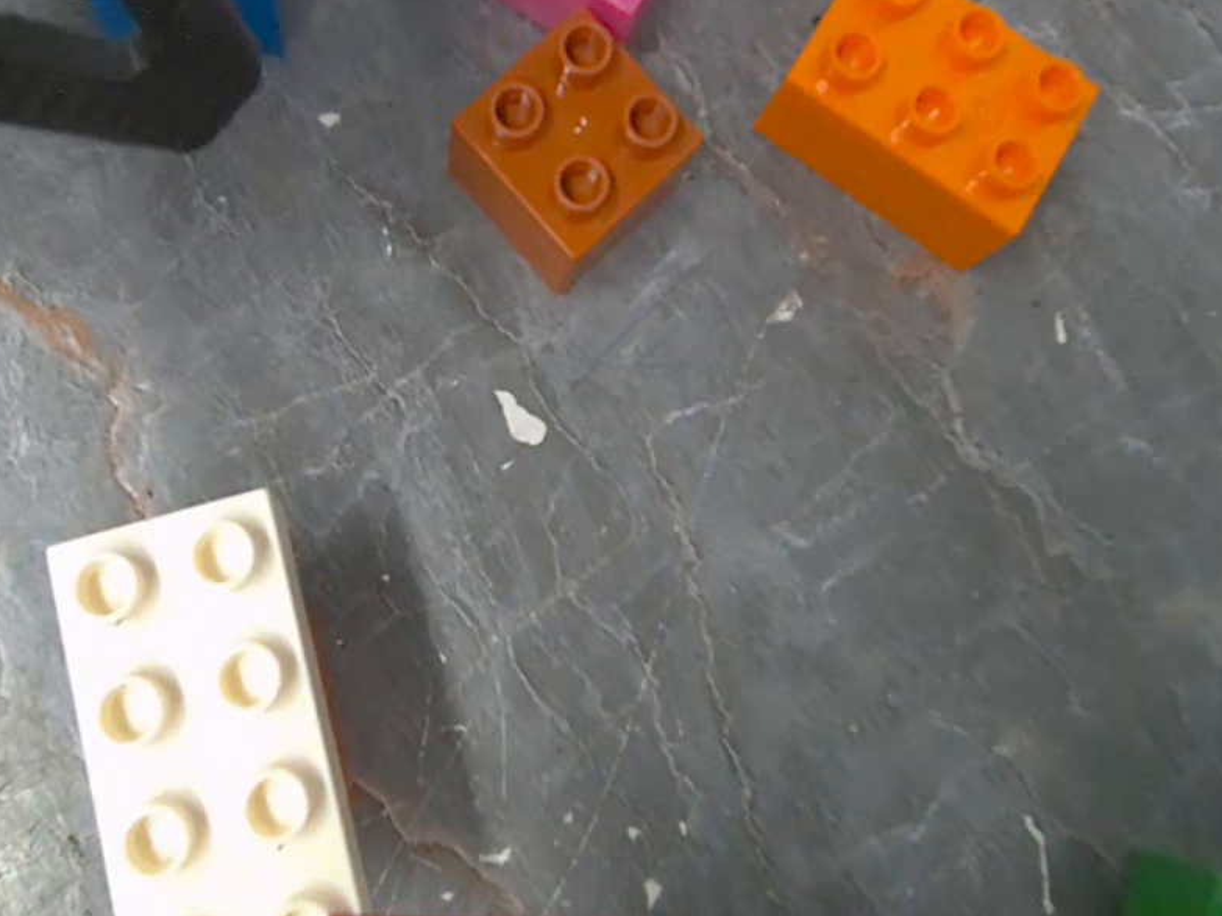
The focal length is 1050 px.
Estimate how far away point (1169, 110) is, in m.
0.208
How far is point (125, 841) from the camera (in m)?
0.138
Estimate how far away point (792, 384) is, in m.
0.195
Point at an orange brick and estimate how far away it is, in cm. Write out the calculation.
Position in the image: (934, 116)
Edge pixels: (815, 31), (1046, 188)
Size in pixels = √((1046 - 815)² + (188 - 31)²) = 279 px
Actual size ≈ 4.7 cm
Depth = focal length · actual size / size in pixels = 1050 · 4.7 / 279 = 17.7 cm
